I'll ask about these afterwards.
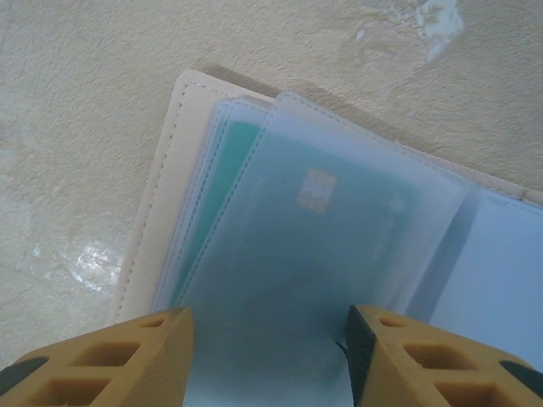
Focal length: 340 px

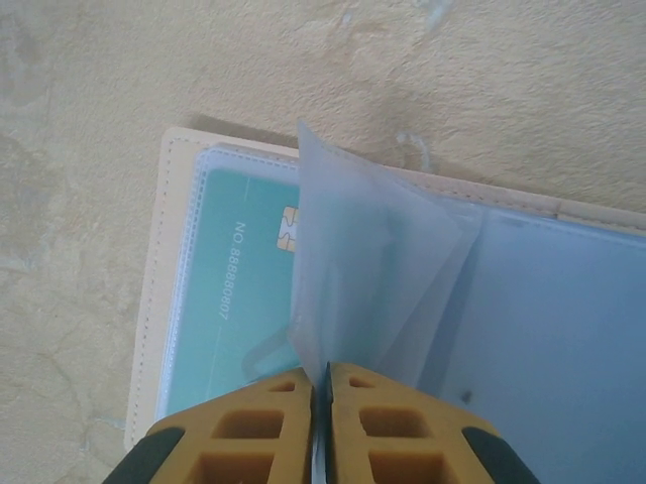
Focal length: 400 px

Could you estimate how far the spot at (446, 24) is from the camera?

Measured from the camera, the spot at (446, 24) is 9.2 centimeters away.

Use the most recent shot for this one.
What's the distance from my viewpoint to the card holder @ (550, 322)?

The distance from the camera to the card holder @ (550, 322) is 8.3 centimeters.

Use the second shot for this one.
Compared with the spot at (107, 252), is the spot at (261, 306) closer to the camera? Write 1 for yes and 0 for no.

1

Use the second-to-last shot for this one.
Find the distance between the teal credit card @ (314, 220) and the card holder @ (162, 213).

The vector from the teal credit card @ (314, 220) to the card holder @ (162, 213) has a length of 4.6 centimeters.

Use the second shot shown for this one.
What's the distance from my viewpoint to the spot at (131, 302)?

The camera sees the spot at (131, 302) at a depth of 13.2 centimeters.

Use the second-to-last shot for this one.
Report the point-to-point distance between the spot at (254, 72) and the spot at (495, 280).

Measured in 3D, the distance from the spot at (254, 72) to the spot at (495, 280) is 9.4 centimeters.

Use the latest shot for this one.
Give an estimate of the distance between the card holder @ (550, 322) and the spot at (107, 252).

Going straight from the card holder @ (550, 322) to the spot at (107, 252) covers 13.2 centimeters.

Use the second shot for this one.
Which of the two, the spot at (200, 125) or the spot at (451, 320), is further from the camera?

Comparing the spot at (451, 320) and the spot at (200, 125), the more distant object is the spot at (200, 125).

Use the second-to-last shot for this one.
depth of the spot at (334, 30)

The spot at (334, 30) lies at roughly 9.6 centimeters from the camera.

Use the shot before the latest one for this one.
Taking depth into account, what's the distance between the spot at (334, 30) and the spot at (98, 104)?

The vector from the spot at (334, 30) to the spot at (98, 104) has a length of 7.4 centimeters.

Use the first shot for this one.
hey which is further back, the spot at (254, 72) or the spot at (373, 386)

Of the spot at (254, 72) and the spot at (373, 386), the more remote from the camera is the spot at (254, 72).

